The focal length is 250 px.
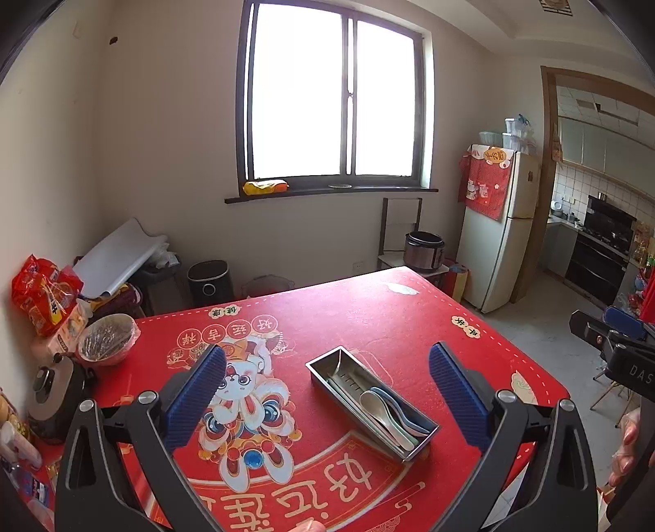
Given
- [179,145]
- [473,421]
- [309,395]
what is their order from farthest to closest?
[179,145]
[309,395]
[473,421]

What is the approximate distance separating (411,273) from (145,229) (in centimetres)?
137.0

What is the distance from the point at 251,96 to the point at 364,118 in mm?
778

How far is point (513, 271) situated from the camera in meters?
1.758

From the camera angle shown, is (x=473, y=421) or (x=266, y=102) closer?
(x=473, y=421)

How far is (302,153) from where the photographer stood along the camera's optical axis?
1.458 m

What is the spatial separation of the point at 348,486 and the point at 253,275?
1.353 meters

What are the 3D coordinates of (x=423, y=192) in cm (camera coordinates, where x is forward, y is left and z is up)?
(178.9, -76.4, 61.7)

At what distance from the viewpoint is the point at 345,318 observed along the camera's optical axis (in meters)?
0.702

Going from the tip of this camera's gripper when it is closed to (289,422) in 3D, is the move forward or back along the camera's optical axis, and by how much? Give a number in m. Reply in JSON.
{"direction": "forward", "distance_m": 0.279}

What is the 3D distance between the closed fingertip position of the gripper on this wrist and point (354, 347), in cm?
49.7

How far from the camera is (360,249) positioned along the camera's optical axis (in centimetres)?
176.3

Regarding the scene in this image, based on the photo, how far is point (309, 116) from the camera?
1357mm

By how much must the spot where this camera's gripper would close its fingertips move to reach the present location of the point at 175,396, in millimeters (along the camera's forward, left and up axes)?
(-57, 56, -11)

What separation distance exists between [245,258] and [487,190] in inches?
71.58

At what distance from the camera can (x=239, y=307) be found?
29.11 inches

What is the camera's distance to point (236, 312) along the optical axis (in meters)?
0.717

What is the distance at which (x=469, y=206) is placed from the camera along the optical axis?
5.855ft

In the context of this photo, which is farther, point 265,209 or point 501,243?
point 501,243

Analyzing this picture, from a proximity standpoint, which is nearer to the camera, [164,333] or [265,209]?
[164,333]

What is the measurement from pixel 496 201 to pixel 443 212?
509mm

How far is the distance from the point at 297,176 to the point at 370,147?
586mm

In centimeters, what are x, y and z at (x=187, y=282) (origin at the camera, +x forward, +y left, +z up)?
(128.1, 78.1, -6.0)

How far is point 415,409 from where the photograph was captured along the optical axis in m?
0.392

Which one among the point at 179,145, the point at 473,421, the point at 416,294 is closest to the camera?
the point at 473,421

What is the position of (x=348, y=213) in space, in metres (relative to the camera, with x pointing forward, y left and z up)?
(1.600, -0.150, 0.384)

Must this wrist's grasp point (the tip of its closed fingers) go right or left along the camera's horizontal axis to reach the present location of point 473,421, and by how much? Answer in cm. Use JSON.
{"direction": "right", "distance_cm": 5.5}
